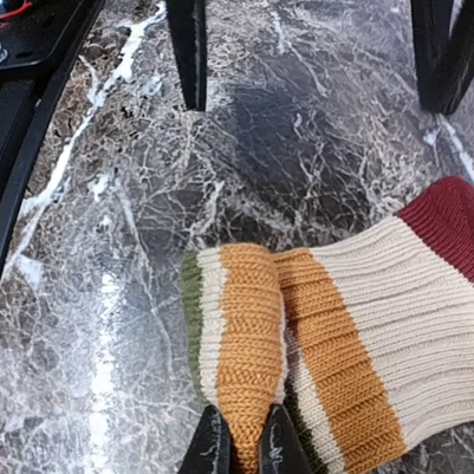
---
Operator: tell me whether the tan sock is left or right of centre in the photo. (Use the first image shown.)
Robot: right
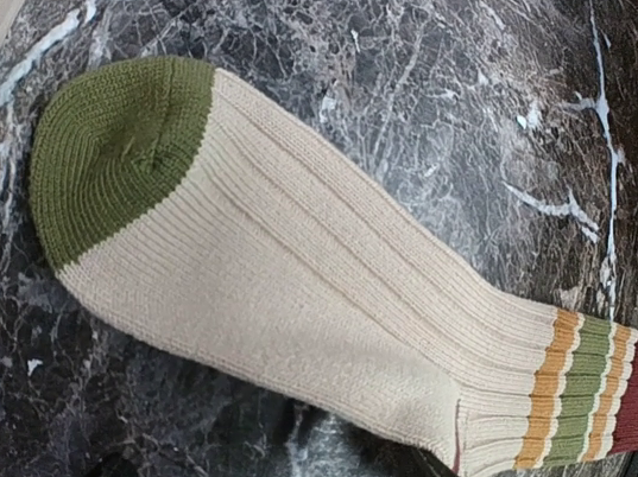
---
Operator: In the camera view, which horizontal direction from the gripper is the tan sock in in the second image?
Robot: left
